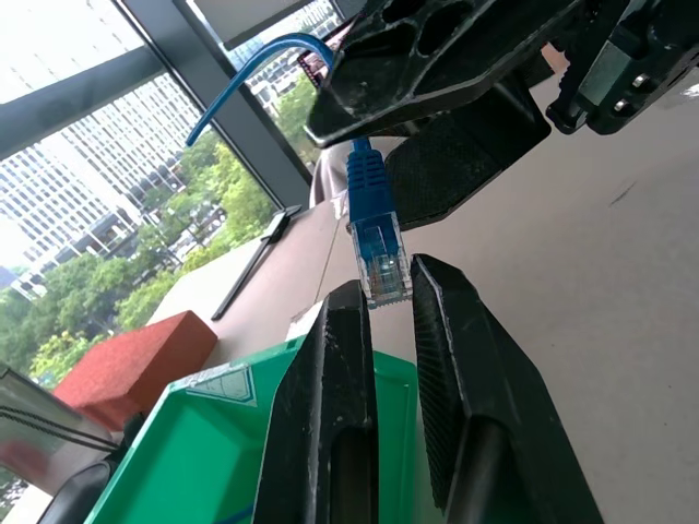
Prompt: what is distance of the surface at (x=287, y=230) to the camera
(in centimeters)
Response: 69.6 cm from the camera.

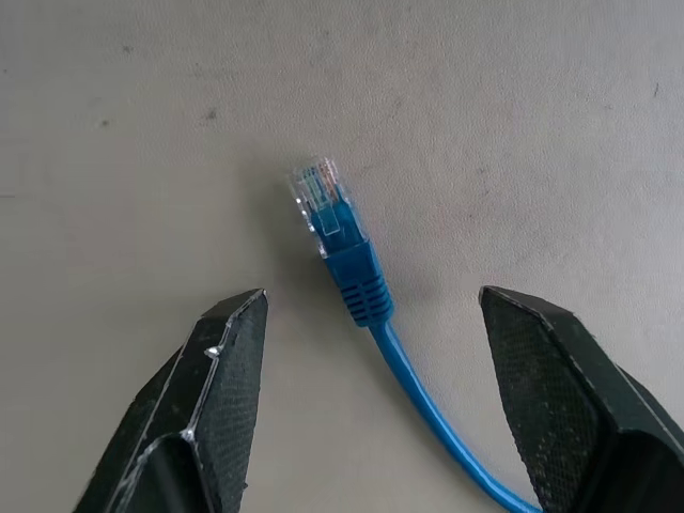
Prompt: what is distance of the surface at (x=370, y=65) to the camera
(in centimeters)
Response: 10.1 cm from the camera.

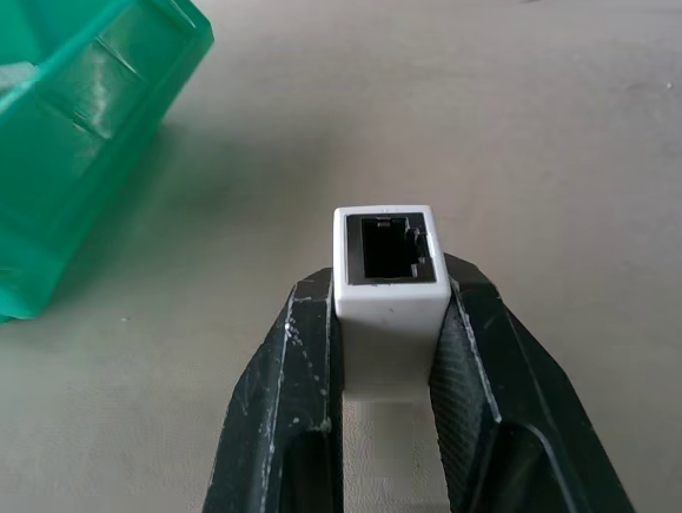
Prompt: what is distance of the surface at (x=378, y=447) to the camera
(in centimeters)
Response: 8.5 cm from the camera.

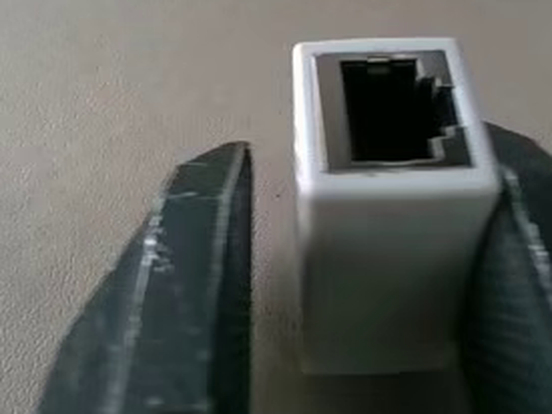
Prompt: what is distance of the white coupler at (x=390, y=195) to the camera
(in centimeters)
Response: 7.8 cm from the camera.

